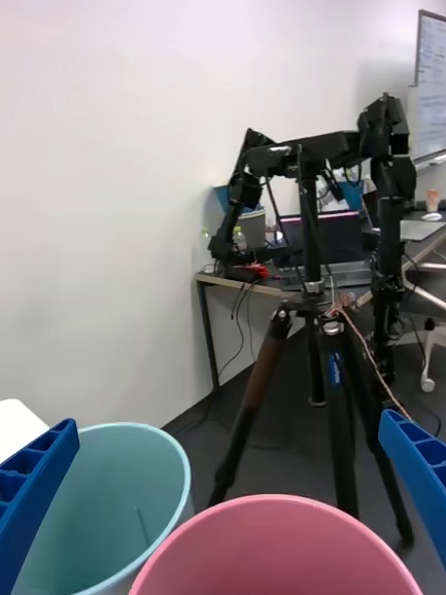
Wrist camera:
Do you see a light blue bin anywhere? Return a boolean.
True
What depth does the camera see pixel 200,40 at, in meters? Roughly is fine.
The camera is 1.7 m from pixel 200,40.
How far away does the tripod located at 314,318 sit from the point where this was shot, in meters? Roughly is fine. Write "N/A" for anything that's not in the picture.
0.7 m or so.
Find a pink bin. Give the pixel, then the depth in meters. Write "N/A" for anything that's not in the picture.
278,565, 0.3 m
